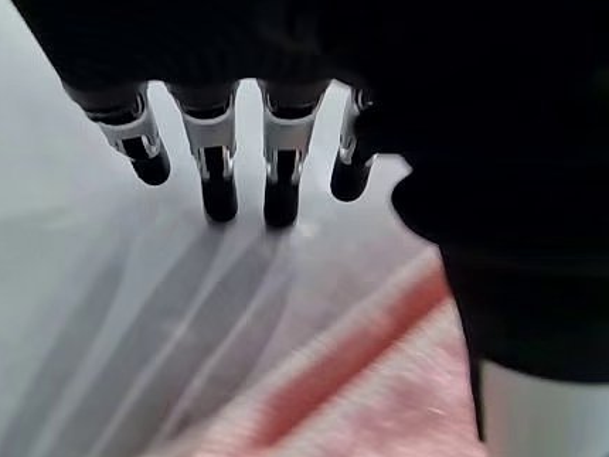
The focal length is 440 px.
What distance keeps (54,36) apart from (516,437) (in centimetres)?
11.2

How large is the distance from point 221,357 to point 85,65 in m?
0.16

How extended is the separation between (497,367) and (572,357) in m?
0.01

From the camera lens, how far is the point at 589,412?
76 mm

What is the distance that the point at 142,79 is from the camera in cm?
8.8

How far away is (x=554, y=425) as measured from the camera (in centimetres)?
8.0

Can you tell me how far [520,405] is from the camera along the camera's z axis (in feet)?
0.27

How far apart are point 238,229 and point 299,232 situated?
0.096 ft

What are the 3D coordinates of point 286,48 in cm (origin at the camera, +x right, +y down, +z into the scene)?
(-0.3, -2.9, 7.7)

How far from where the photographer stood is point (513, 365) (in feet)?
0.27

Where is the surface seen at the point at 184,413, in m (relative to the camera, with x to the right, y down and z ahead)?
(-0.061, 0.096, 0.214)

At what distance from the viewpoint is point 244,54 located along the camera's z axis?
80 millimetres

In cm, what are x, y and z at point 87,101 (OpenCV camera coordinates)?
(-4.9, -2.9, 10.0)

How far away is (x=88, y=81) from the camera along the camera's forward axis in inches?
3.46

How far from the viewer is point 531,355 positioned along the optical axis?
7.6cm

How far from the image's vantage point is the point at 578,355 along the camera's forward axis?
72 millimetres

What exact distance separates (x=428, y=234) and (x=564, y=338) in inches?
1.00
